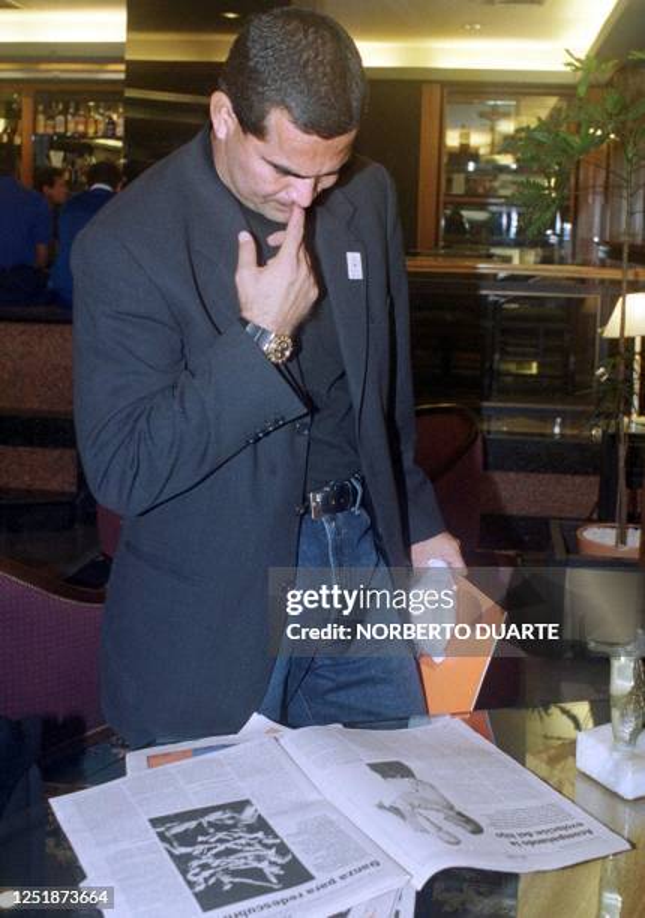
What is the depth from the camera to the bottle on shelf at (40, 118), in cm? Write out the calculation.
Opposite edges: (39, 102), (39, 134)
Physical size across the line of sight ≈ 29.1 cm
Apparent size = 134 - 102 = 32 px
Focal length ≈ 1140 px
Depth = focal length * physical size / apparent size = 1140 * 29.1 / 32 = 1036.7 cm
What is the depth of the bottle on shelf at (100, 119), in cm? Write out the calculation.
Opposite edges: (97, 105), (101, 136)
Physical size across the line of sight ≈ 27.8 cm
Apparent size = sqrt((101 - 97)^2 + (136 - 105)^2) = 31 px
Depth = focal length * physical size / apparent size = 1140 * 27.8 / 31 = 1022.3 cm
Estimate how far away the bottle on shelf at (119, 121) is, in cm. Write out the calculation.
Opposite edges: (119, 101), (119, 140)
Physical size across the line of sight ≈ 34.5 cm
Apparent size = 140 - 101 = 39 px
Depth = focal length * physical size / apparent size = 1140 * 34.5 / 39 = 1008.5 cm
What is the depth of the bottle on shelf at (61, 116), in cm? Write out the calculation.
Opposite edges: (61, 103), (60, 134)
Physical size across the line of sight ≈ 27.5 cm
Apparent size = sqrt((61 - 60)^2 + (134 - 103)^2) = 31 px
Depth = focal length * physical size / apparent size = 1140 * 27.5 / 31 = 1011.3 cm
